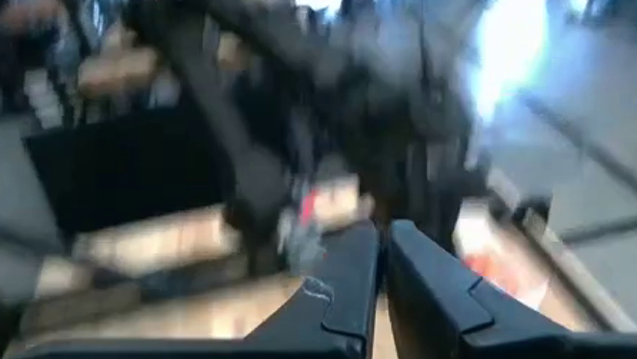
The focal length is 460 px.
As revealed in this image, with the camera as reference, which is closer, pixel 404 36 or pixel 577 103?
pixel 577 103

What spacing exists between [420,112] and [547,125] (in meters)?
2.459

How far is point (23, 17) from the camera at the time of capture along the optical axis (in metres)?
1.930

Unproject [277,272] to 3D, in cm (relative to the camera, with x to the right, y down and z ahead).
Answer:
(-5.7, 13.2, 67.2)

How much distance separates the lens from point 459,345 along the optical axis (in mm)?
60

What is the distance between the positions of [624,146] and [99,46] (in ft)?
7.983

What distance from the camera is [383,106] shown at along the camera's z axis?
0.382 meters

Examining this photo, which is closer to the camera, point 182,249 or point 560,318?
point 560,318

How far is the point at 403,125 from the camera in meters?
0.377

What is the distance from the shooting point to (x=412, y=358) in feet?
0.269

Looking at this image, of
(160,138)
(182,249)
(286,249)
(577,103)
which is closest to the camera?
(286,249)

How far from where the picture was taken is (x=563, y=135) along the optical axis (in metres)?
2.380

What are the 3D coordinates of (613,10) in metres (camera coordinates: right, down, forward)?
(2.514, -1.433, 3.744)

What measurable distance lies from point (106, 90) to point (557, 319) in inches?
56.49

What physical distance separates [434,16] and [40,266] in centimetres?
407.2

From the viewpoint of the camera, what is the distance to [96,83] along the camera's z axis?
148.5 cm

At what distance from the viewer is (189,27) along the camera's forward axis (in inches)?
20.86

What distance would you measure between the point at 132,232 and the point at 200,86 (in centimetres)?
37.4

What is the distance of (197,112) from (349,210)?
31.3cm

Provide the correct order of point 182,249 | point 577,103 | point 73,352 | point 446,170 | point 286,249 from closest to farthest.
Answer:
point 73,352 → point 446,170 → point 286,249 → point 182,249 → point 577,103

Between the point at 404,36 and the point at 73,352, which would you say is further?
the point at 404,36

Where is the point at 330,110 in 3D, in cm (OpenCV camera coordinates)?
(1.1, -6.0, 40.3)

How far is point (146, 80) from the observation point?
1555mm
